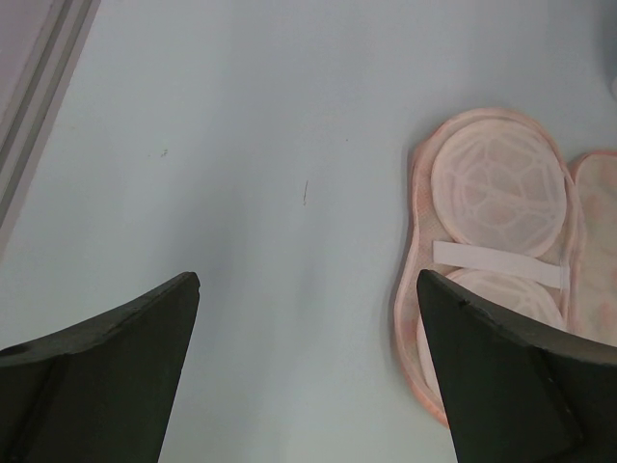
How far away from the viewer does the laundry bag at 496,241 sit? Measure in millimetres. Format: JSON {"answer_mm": 369}
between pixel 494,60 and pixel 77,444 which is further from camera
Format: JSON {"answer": "pixel 494,60"}
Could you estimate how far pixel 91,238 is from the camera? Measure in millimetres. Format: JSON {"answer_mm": 319}
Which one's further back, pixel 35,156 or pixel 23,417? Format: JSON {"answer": "pixel 35,156"}
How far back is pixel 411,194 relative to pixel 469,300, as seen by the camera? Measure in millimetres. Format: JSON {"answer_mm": 265}
